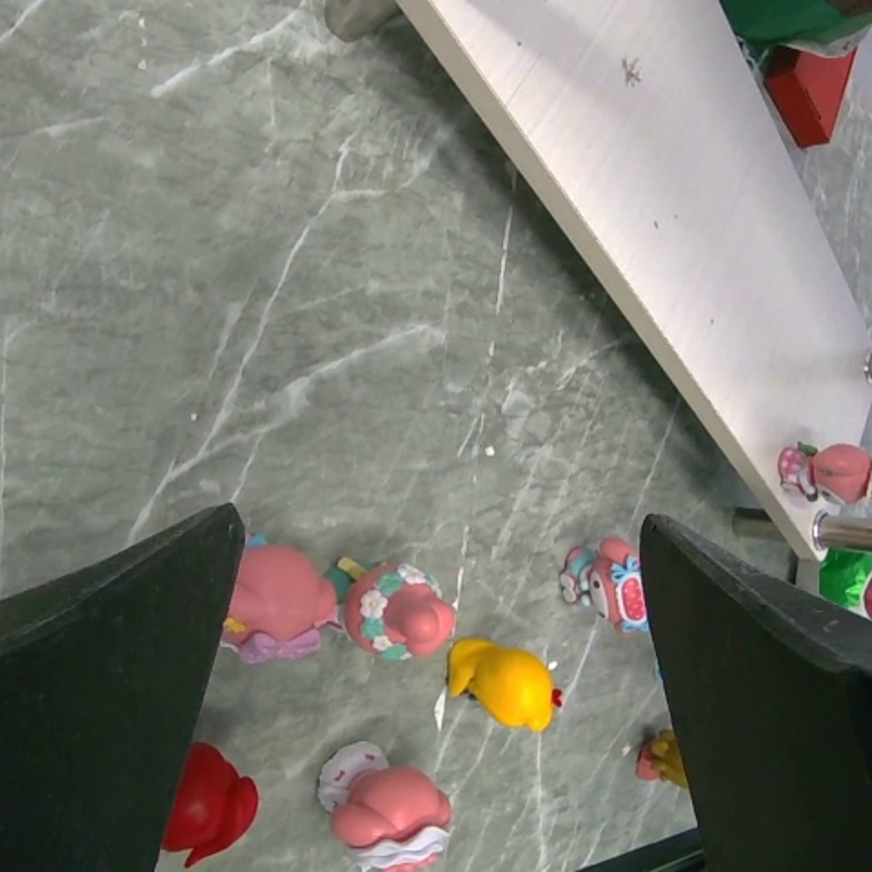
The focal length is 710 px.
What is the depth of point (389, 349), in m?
0.35
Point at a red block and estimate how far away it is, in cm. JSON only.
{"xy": [803, 82], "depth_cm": 58.2}
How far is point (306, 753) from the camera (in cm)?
32.6
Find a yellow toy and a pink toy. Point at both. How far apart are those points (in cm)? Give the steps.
Yellow toy: at (509, 680), depth ≈ 34.9 cm
Pink toy: at (387, 812), depth ≈ 29.7 cm
Gap in the image plane ≈ 6.7 cm
Depth gap = 34.9 - 29.7 = 5.2 cm
Distance = √(gap in the image plane² + depth gap²) = √(6.7² + 5.2²) = 8.5 cm
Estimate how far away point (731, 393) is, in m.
0.44
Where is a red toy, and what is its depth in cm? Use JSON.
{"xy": [215, 809], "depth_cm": 24.8}
